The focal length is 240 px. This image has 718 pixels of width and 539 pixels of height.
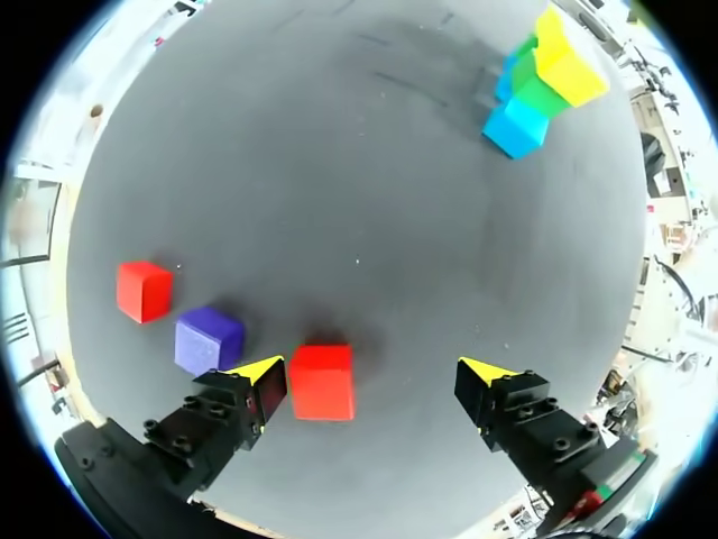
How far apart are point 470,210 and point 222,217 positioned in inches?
5.70

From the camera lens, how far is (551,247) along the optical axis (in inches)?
5.30

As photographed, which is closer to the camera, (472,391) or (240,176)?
(472,391)

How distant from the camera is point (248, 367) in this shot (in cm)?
8.4

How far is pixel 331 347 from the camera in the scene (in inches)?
4.85

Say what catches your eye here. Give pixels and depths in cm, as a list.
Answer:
- purple cube [210, 340]: 9.3 cm
- red cube [322, 381]: 9.9 cm

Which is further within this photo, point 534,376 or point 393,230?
point 393,230

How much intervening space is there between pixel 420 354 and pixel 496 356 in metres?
0.058

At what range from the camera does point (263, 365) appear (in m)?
0.091

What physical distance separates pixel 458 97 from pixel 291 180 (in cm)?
12.3

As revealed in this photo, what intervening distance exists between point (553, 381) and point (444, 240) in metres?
0.172

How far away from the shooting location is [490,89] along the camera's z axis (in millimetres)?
119

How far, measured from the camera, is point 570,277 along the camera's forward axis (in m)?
0.139

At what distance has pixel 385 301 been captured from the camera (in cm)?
12.8

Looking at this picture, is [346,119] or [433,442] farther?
[433,442]

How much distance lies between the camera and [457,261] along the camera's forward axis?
12.9 centimetres

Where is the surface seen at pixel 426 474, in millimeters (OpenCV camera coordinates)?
(50, 176, 147)

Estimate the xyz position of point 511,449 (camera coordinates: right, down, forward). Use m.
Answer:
(0.043, 0.054, 0.047)
